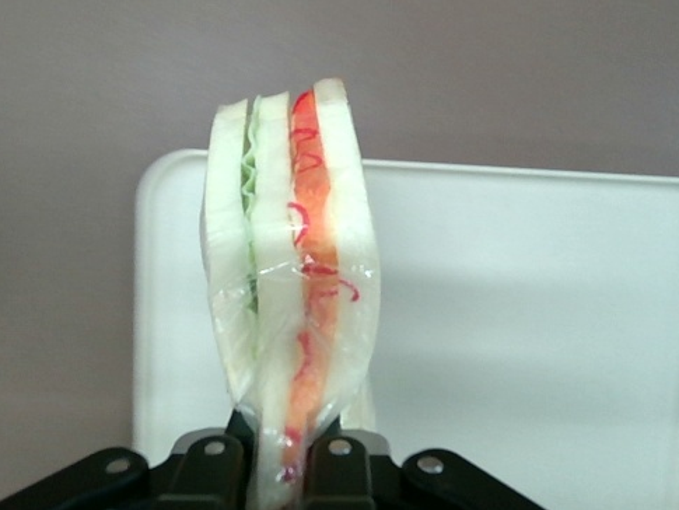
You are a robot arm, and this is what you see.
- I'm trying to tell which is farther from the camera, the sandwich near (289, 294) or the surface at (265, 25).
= surface at (265, 25)
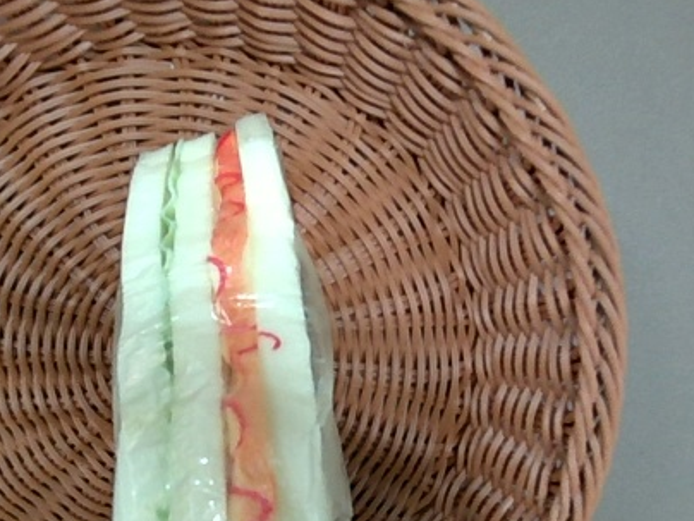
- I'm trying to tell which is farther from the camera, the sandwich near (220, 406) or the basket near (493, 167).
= basket
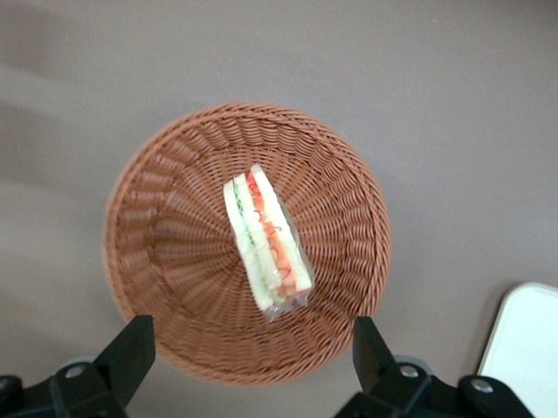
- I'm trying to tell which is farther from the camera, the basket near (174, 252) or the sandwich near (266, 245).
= basket
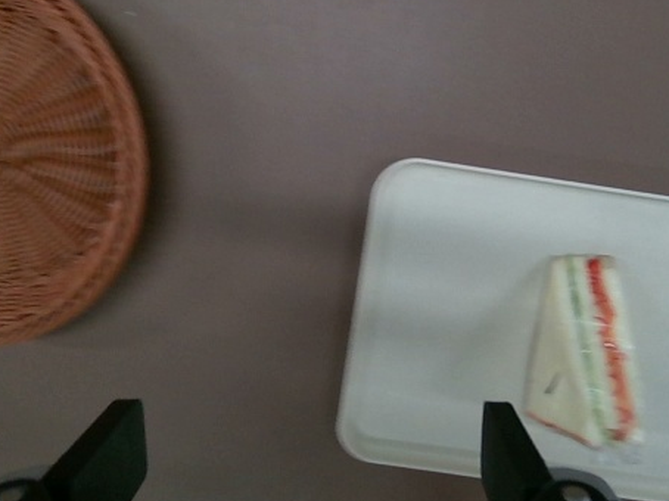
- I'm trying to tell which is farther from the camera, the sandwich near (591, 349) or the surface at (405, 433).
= surface at (405, 433)
